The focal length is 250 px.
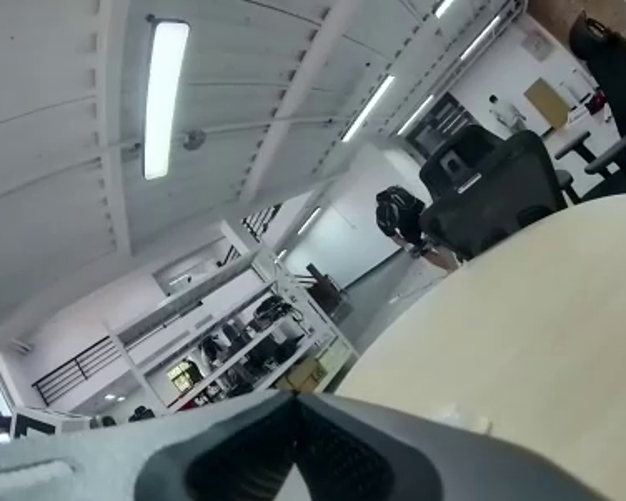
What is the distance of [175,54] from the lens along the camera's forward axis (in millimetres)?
934

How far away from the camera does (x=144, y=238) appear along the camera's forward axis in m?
2.343

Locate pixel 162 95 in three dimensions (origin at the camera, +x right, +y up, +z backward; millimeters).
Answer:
(-759, 815, -1071)

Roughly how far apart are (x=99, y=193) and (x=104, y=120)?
0.747 meters

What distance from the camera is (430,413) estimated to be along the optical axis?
1.139 feet

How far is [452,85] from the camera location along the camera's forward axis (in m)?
3.934

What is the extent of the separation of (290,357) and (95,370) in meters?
5.703

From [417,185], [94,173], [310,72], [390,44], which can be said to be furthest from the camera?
[417,185]

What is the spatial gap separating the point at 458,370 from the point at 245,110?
238.2 cm

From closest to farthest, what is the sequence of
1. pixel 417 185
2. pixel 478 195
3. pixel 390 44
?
pixel 478 195 < pixel 390 44 < pixel 417 185

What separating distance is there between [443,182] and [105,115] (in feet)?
5.277

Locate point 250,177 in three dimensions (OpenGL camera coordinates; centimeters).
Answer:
(-75.3, 90.3, -297.4)

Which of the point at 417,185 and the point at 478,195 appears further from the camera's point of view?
the point at 417,185

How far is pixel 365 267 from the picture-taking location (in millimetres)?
4589

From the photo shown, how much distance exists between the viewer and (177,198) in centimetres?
233.6

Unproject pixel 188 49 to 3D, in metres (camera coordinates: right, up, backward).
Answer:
(-0.737, 1.263, -1.234)

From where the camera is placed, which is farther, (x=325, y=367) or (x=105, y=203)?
(x=325, y=367)

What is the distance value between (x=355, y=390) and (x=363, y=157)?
4.138 m

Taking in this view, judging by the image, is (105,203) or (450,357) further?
(105,203)

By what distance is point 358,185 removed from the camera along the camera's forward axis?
14.246 ft

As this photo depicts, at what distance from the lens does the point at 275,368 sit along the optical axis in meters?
2.176

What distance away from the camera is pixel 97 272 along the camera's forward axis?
1971 mm

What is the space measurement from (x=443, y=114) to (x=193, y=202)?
4542 millimetres
